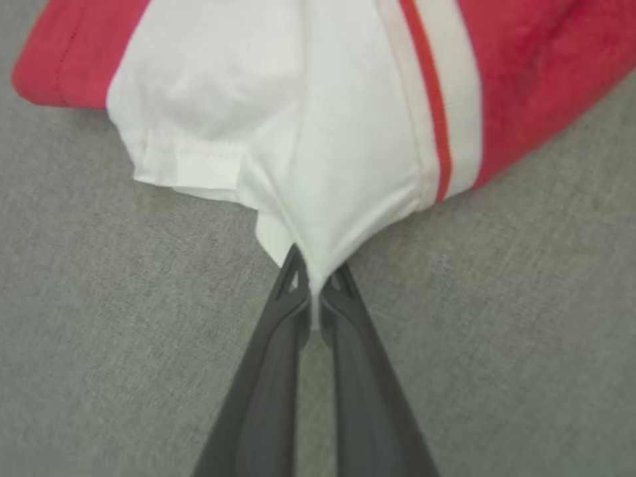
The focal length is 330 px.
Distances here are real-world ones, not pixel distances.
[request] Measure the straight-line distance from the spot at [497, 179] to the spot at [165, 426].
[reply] 0.157 m
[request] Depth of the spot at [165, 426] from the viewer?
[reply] 0.129 m
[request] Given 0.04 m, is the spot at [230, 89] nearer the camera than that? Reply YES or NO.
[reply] NO
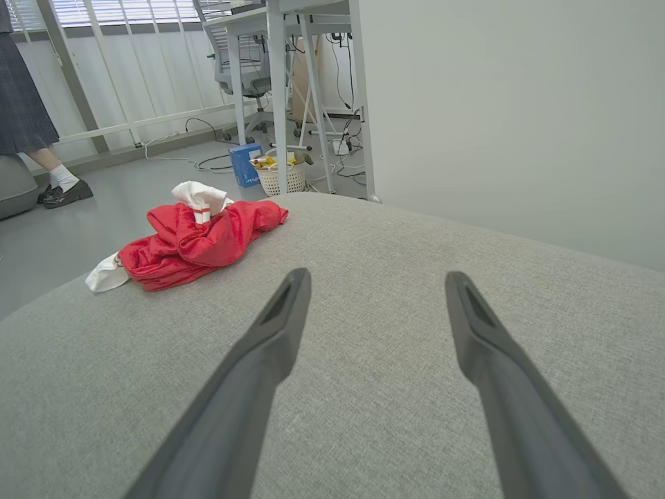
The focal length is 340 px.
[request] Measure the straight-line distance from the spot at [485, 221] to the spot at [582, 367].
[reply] 0.483 m
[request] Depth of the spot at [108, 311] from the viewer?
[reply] 0.372 m
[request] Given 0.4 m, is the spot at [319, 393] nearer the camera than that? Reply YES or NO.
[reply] YES
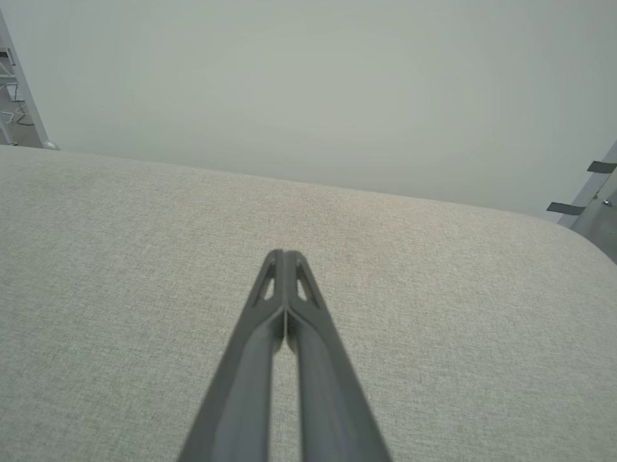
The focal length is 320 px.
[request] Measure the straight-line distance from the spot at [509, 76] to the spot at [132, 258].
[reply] 0.617 m
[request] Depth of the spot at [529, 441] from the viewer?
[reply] 0.216 m
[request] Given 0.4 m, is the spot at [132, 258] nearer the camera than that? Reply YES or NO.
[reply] YES
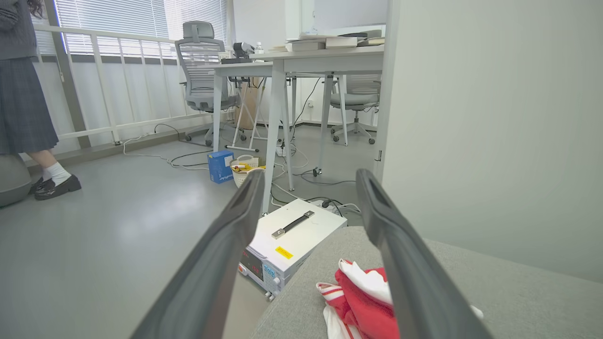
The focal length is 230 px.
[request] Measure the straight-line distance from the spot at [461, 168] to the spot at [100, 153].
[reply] 2.765 m
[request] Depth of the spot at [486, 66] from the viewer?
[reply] 0.488 m
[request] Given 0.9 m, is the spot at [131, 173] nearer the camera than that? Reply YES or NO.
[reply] NO
